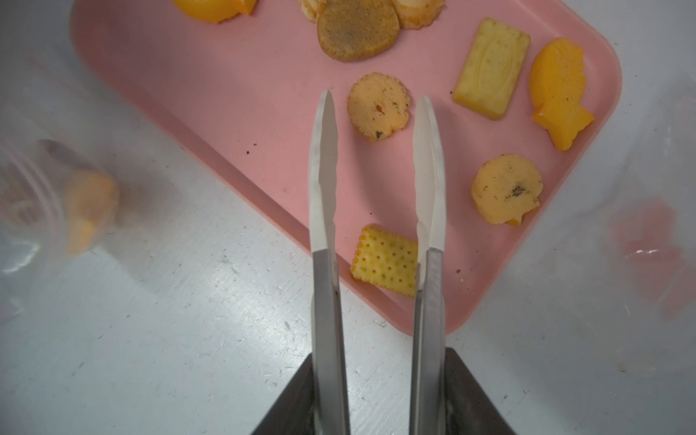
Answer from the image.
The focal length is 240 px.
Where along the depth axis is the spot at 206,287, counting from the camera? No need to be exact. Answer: The spot at 206,287 is at a depth of 16 cm.
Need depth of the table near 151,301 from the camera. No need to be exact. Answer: The estimated depth of the table near 151,301 from the camera is 16 cm.
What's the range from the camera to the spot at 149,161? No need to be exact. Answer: From where the picture was taken, the spot at 149,161 is about 16 cm away.
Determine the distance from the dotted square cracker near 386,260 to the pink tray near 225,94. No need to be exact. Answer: As the crow flies, the dotted square cracker near 386,260 to the pink tray near 225,94 is 15 cm.
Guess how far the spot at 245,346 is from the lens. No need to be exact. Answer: By my estimate, the spot at 245,346 is 16 cm from the camera.
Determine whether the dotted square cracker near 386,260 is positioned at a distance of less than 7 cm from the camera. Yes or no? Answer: no
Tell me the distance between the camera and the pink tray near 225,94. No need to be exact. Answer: Along the camera's viewing axis, the pink tray near 225,94 is 17 cm out.
